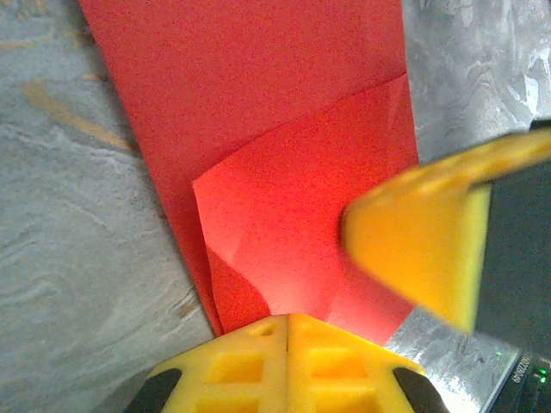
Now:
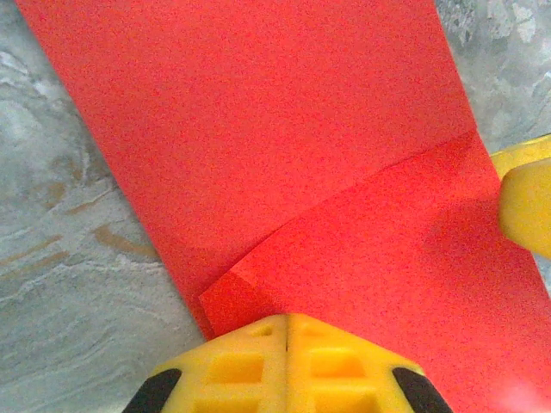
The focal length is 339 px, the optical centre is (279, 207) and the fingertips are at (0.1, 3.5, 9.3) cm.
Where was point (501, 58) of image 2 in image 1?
[448, 33]
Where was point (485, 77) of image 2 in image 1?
[436, 46]
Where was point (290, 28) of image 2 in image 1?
out of view
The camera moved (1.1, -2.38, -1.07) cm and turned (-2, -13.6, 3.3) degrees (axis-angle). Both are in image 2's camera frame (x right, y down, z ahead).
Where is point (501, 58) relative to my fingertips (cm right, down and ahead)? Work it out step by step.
In image 1: (448, 33)
Lens distortion: small
Corrected for the turn = (448, 33) rotated by (2, 13.6, -3.3) degrees = (556, -27)
Shift in y = -27 - 58 = -85 px
Pixels from centre = -27 - 207 = -234 px
Depth = (focal length * move down - pixels from centre * move ahead) / shift = (339 * (-2.38) - (-234) * (-1.07)) / (-85) = (-806.82 - 250.38) / (-85) = -1057.2 / (-85) = 12.4 cm
Right of the camera ≈ 8.2 cm
Down from the camera ≈ -5.6 cm
Offset = (right, down, depth) - fingertips = (8.2, -5.6, 12.4) - (0.1, 3.5, 9.3) = (8.1, -9.1, 3.1) cm
Between the fingers? no
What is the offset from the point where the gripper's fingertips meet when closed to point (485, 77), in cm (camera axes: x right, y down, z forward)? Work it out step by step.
In image 1: (436, 46)
Lens distortion: small
Corrected for the turn = (436, 46) rotated by (2, 13.6, -3.3) degrees = (540, -9)
Shift in y = -9 - 77 = -86 px
Pixels from centre = -9 - 207 = -216 px
Depth = (focal length * move down - pixels from centre * move ahead) / shift = (339 * (-2.38) - (-216) * (-1.07)) / (-86) = (-806.82 - 231.12) / (-86) = -1037.94 / (-86) = 12.1 cm
Right of the camera = (x - centre x) * depth / focal length = (485 - 279) * 12.1 / 339 = 7.4 cm
Down from the camera = (y - centre y) * depth / focal length = (77 - 207) * 12.1 / 339 = -4.6 cm
Offset = (right, down, depth) - fingertips = (7.4, -4.6, 12.1) - (0.1, 3.5, 9.3) = (7.3, -8.1, 2.8) cm
Between the fingers? no
